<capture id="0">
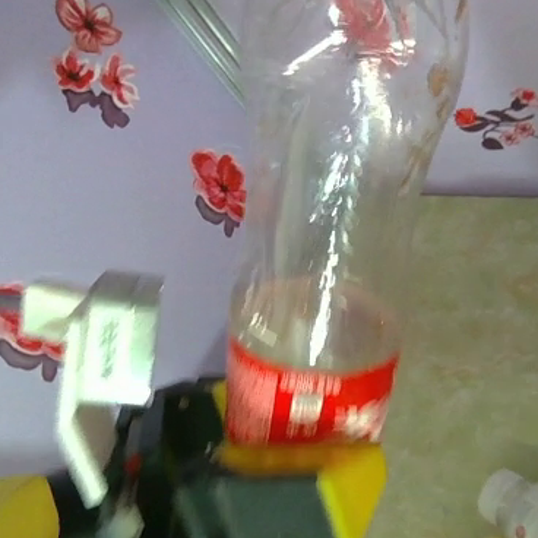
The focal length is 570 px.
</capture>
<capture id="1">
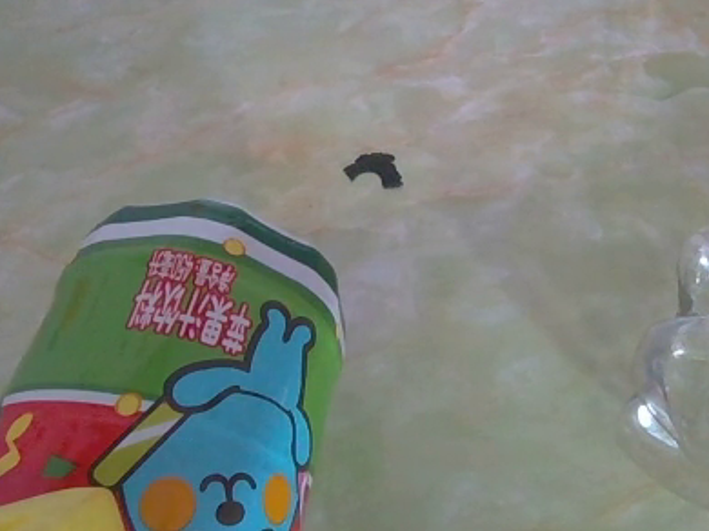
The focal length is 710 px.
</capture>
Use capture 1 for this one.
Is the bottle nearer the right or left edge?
left

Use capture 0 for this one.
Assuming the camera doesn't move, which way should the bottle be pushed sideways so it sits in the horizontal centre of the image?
left

